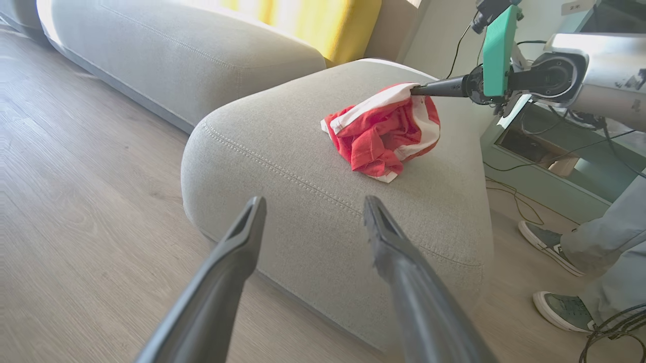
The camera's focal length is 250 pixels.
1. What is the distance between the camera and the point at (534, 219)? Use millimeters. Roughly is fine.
1128 mm
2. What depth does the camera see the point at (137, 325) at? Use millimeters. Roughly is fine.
441 mm
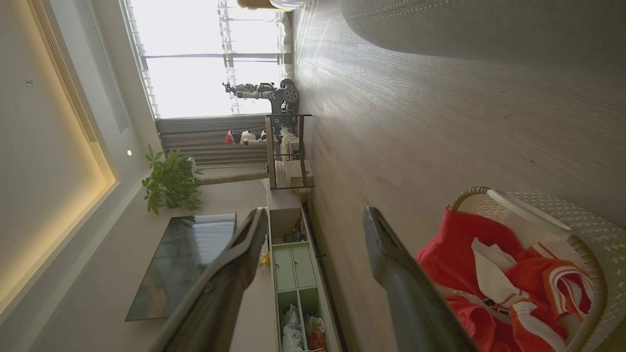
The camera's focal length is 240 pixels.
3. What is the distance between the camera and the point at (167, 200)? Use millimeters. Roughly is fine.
3065 mm
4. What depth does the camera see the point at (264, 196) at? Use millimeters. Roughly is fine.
3055 mm
